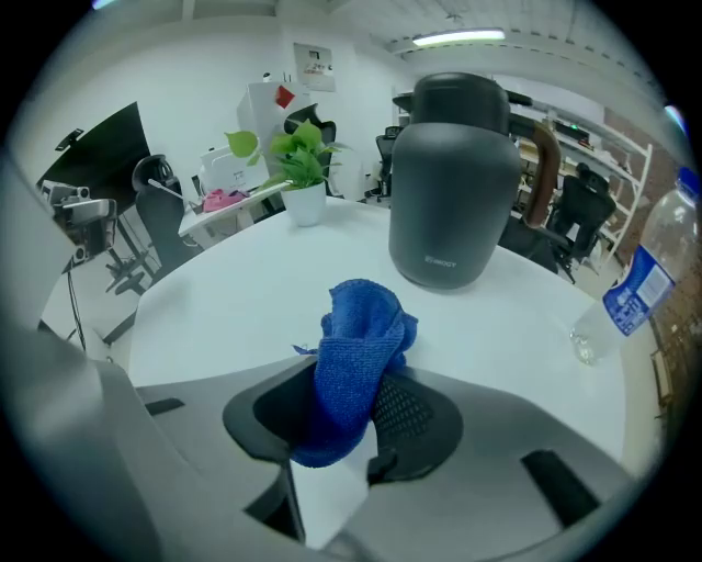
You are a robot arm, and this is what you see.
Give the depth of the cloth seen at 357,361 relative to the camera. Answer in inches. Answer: about 3.2in
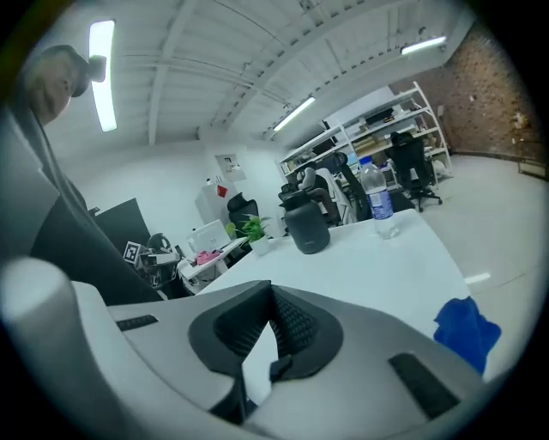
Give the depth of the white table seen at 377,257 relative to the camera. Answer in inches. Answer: about 10.6in
